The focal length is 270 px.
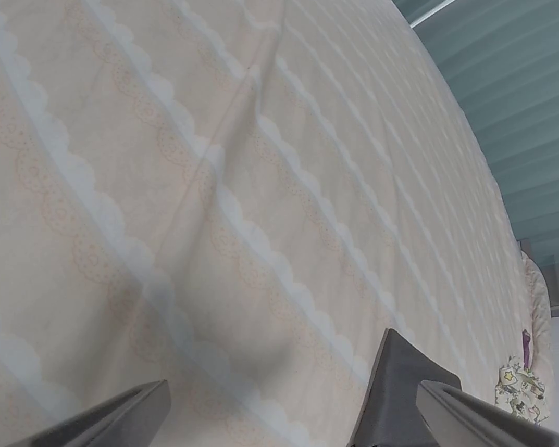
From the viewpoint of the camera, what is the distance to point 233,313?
15.4cm

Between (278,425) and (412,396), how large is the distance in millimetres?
145

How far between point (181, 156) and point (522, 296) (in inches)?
50.76

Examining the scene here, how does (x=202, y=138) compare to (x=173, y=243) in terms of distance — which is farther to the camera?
(x=202, y=138)

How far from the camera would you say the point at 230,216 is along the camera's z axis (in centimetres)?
17.2

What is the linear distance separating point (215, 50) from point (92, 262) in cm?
19.0

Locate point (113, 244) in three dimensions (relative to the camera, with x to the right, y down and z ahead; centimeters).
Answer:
(-8.4, 0.9, 12.4)

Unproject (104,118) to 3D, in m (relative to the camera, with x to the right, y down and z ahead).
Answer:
(-0.101, -0.063, 0.139)

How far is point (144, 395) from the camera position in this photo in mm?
73

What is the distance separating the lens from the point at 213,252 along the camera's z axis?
15.9 centimetres

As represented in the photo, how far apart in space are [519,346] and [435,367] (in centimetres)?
78.5

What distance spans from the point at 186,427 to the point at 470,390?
46.5cm

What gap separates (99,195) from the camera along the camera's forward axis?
12.7cm

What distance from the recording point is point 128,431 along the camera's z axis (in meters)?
0.06

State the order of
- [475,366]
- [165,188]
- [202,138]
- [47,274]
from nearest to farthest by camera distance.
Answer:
[47,274] < [165,188] < [202,138] < [475,366]

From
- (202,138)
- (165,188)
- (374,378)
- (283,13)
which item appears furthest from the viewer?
(283,13)

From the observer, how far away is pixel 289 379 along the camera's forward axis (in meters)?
0.16

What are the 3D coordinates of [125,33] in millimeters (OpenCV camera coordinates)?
(-111, -140, 161)

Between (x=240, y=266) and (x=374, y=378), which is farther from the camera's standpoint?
(x=374, y=378)

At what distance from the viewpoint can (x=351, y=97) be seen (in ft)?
1.07

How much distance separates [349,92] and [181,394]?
1.178ft

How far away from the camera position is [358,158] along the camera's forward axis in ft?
0.95

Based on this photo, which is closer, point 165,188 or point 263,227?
point 165,188
